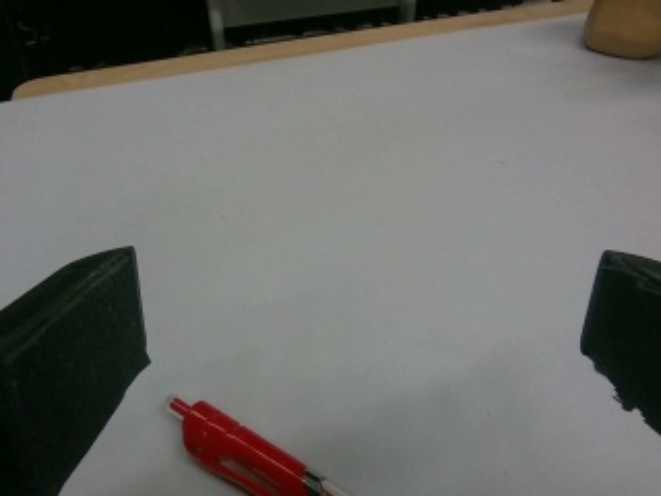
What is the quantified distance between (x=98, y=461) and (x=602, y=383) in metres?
0.180

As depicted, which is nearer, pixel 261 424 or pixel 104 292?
pixel 104 292

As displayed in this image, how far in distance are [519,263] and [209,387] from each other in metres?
0.148

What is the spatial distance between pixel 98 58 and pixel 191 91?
1598 mm

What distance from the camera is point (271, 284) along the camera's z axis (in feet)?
0.665

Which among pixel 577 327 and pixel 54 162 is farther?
pixel 54 162

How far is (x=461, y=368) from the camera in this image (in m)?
0.172

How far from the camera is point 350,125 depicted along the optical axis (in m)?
0.308

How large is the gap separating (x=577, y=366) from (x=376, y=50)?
33.2 cm

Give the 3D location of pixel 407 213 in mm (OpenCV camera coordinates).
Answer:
(41, -18, 239)

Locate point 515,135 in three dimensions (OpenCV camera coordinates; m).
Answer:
(0.122, -0.074, 0.298)

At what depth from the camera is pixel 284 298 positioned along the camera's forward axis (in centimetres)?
19.7

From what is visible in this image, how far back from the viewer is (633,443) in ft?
0.495

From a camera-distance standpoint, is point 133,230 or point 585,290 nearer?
point 585,290

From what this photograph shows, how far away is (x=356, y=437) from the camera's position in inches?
6.00

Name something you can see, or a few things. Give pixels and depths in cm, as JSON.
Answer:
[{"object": "red pen", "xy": [244, 451], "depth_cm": 13.6}]

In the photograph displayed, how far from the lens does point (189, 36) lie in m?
1.636

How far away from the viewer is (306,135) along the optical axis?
298 mm
